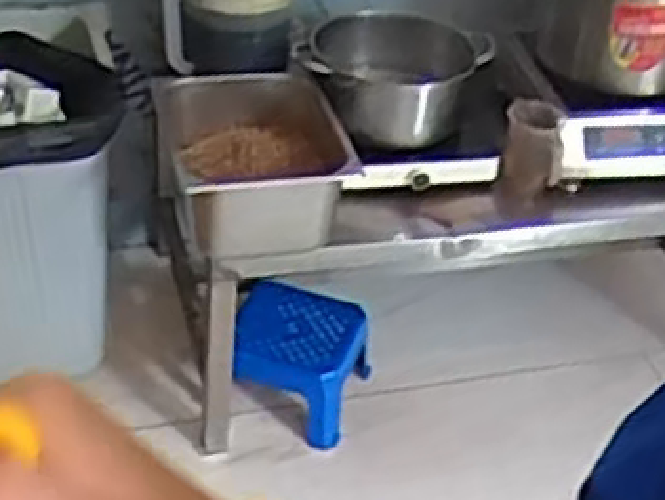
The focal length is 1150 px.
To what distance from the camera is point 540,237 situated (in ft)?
5.859

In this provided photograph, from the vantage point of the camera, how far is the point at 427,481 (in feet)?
6.107

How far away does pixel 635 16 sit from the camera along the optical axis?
184.7cm

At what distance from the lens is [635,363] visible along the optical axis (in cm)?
211.7

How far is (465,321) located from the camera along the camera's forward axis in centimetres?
211.0

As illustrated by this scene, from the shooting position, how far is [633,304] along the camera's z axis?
2182mm

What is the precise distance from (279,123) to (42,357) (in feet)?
1.848

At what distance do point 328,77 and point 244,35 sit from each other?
15.6 cm

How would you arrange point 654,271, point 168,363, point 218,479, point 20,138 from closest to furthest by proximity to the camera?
point 20,138, point 218,479, point 168,363, point 654,271

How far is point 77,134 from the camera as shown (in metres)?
1.650

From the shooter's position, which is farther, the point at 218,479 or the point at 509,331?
the point at 509,331

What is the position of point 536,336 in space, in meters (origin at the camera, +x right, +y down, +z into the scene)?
(0.374, 0.159, 2.114)

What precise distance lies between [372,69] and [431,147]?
0.591 feet

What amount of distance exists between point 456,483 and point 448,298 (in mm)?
402

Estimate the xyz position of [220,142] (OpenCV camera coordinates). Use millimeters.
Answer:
(-174, -166, 1785)

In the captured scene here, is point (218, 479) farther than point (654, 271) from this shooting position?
No

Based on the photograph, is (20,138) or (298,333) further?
(298,333)

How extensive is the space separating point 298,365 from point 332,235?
270 mm

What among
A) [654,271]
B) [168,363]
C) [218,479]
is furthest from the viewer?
[654,271]

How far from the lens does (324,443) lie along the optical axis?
186.9 cm

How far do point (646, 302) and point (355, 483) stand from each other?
71.1 centimetres

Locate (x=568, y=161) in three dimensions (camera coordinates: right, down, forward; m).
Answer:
(0.370, -0.139, 1.808)

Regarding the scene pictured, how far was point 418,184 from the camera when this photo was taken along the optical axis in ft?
5.900
